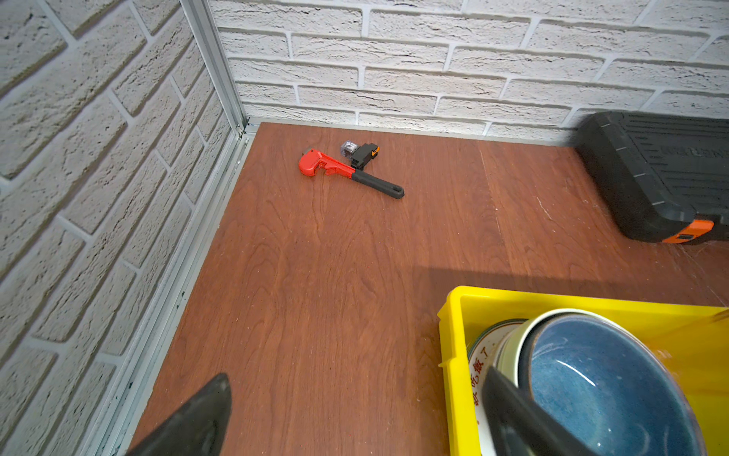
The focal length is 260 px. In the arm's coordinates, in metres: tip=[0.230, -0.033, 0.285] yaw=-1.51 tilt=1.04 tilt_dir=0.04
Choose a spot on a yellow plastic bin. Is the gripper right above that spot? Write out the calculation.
Yellow plastic bin: at (479, 309)
Spot straight below the gripper: (350, 406)
Error right in the image ≈ 0.163 m
Error up in the image ≈ 0.094 m
Image right, in the arm's axes = (cos(yaw), sin(yaw)) = (cos(-1.51), sin(-1.51)) = (0.061, -0.998)
Image up, in the arm's axes = (-sin(yaw), cos(yaw)) = (0.998, 0.061)
Move = error right × image right + error up × image up = 0.163 × (0.061, -0.998) + 0.094 × (0.998, 0.061) = (0.104, -0.157) m
Goal = tip + move = (0.230, -0.033) + (0.104, -0.157) = (0.334, -0.190) m
Length of the move = √(0.104² + (-0.157)²) = 0.188 m
Lined up (within 0.02 m)? 0.188 ≥ 0.02, so no
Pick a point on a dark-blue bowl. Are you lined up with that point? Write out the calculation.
Dark-blue bowl: at (590, 374)
Spot straight below the gripper: (350, 406)
Error right in the image ≈ 0.255 m
Error up in the image ≈ 0.022 m
Image right, in the arm's axes = (cos(yaw), sin(yaw)) = (cos(-1.51), sin(-1.51)) = (0.061, -0.998)
Image up, in the arm's axes = (-sin(yaw), cos(yaw)) = (0.998, 0.061)
Move = error right × image right + error up × image up = 0.255 × (0.061, -0.998) + 0.022 × (0.998, 0.061) = (0.038, -0.253) m
Goal = tip + move = (0.230, -0.033) + (0.038, -0.253) = (0.268, -0.286) m
Length of the move = √(0.038² + (-0.253)²) = 0.256 m
Lined up (within 0.02 m)? 0.256 ≥ 0.02, so no
